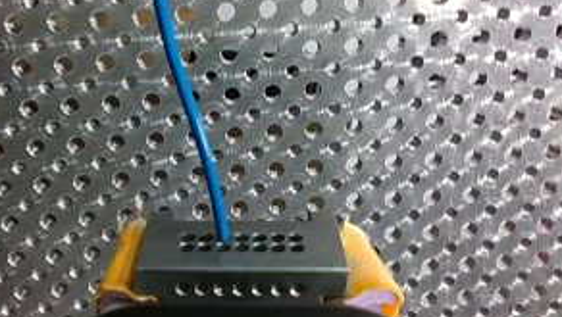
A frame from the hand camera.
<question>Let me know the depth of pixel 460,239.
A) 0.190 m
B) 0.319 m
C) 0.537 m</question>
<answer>B</answer>
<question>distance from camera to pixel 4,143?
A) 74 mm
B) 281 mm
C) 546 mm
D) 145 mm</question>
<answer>B</answer>
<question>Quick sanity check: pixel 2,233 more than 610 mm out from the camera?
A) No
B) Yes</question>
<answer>A</answer>
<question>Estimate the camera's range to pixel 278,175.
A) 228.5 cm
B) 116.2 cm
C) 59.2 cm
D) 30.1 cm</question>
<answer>D</answer>
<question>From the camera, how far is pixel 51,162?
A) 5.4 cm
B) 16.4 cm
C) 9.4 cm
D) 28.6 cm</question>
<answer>D</answer>
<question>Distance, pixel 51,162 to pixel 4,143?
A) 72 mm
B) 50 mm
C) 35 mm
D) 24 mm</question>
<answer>D</answer>
